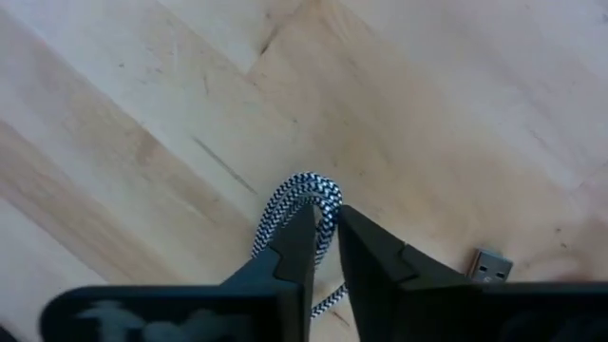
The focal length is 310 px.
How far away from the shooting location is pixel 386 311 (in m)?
0.064

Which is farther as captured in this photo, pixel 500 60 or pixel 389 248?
pixel 500 60

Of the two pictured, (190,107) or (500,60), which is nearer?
(500,60)

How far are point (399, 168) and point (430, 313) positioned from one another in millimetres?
77

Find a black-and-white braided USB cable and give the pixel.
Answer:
[302, 195]

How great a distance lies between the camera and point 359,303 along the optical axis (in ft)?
0.271

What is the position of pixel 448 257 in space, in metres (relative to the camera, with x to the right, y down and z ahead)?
(0.057, 0.035, 0.121)

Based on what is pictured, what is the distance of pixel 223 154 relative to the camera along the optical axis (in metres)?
0.129

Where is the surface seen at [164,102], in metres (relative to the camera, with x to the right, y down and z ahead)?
(-0.058, -0.028, 0.129)

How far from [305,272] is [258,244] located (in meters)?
0.069

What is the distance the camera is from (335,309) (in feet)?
0.432

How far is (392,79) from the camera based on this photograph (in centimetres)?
11.4

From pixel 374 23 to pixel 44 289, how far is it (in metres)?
0.198

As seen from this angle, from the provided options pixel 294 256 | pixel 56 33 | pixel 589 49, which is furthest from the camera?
pixel 56 33

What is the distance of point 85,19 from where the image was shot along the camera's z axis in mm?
129

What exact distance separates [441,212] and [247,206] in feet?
0.254

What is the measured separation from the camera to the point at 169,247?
0.458 ft

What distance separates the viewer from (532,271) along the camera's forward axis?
0.385ft
